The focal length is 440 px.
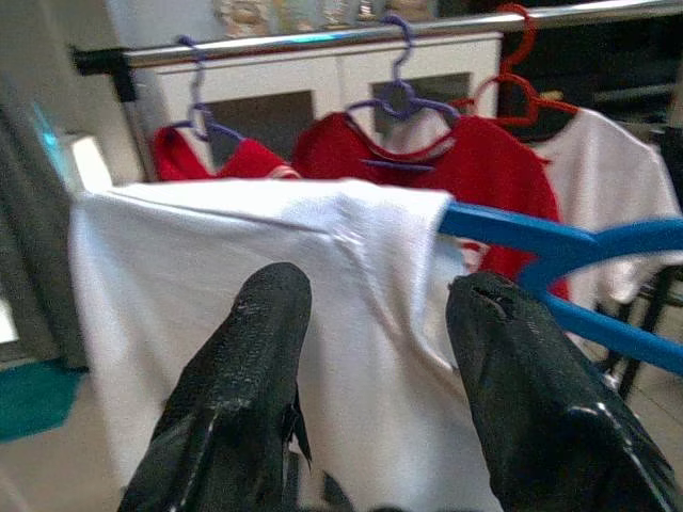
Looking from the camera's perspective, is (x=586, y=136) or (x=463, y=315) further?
(x=586, y=136)

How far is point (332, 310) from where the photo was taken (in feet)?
0.371

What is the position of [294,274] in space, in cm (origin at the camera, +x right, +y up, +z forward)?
(-1.3, -0.4, 10.6)

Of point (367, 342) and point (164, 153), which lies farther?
point (164, 153)

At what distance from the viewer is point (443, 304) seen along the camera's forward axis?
0.363 ft

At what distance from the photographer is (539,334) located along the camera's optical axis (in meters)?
0.069

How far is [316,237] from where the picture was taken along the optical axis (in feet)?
0.358

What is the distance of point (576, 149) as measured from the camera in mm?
513

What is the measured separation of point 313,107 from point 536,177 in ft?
1.837

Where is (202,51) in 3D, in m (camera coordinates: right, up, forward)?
(-0.150, 0.214, 0.449)

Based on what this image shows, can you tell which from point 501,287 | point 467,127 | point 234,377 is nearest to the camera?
point 234,377

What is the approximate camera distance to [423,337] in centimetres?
10.4

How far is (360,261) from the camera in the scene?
0.107 meters

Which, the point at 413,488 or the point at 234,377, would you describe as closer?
the point at 234,377

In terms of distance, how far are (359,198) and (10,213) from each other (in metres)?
1.191

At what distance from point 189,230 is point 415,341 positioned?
7.3cm

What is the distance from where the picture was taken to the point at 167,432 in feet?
0.196

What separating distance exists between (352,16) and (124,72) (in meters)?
0.906

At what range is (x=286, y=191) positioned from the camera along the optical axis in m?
0.114

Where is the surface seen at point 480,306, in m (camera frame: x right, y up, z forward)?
(0.027, -0.010, 0.085)

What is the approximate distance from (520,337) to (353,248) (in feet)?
0.158

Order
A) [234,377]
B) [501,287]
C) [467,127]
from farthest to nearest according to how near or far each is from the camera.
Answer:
1. [467,127]
2. [501,287]
3. [234,377]
